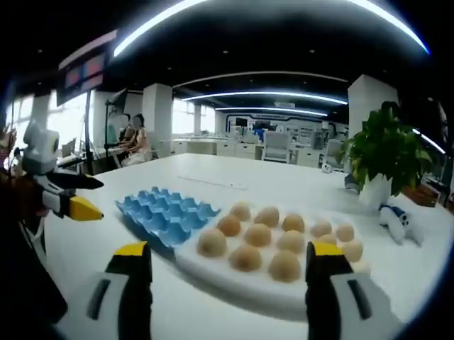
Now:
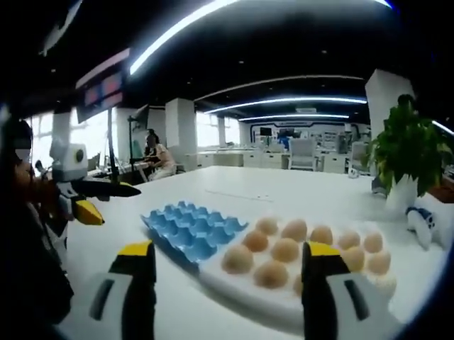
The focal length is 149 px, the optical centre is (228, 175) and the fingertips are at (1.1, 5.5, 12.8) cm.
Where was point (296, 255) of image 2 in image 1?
[269, 240]
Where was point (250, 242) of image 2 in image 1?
[224, 227]
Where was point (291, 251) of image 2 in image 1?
[264, 236]
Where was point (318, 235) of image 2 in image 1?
[290, 223]
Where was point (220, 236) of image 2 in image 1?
[193, 221]
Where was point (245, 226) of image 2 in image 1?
[217, 212]
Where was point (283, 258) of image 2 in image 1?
[256, 243]
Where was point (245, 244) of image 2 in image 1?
[218, 229]
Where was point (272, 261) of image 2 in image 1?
[246, 246]
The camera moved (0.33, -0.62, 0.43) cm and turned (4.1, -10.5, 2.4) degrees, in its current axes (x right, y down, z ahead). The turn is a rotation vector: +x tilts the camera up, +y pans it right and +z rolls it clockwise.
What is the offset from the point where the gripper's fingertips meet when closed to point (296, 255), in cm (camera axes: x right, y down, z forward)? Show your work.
In image 1: (269, 240)
Lens distortion: too large to triangulate
Depth ~ 16.5 cm
Right of the camera ~ 9.2 cm
Down from the camera ~ 10.8 cm
From the fingertips = (right, down, depth) - fingertips = (9.2, 10.8, 16.5) - (1.1, 5.5, 12.8) = (8.1, 5.3, 3.7) cm
Between the fingers? no
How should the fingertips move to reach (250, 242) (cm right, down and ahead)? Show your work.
In image 1: (224, 227)
Lens distortion: small
Without the rotation = (224, 227) rotated by (-4.1, 10.5, -2.4) degrees = (254, 240)
Disparity in x = 254 - 250 = 4 px, too small to triangulate
Depth ~ 20.5 cm
Right of the camera ~ 3.3 cm
Down from the camera ~ 10.1 cm
From the fingertips = (right, down, depth) - fingertips = (3.3, 10.1, 20.5) - (1.1, 5.5, 12.8) = (2.2, 4.6, 7.7) cm
Between the fingers? no
